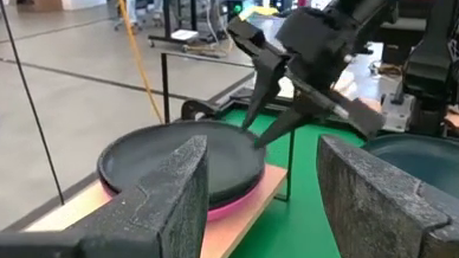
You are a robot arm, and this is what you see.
For the jaws to reach the hot pink plate at (238, 207), they need to travel 0.001m to the left, 0.207m down and 0.252m forward.
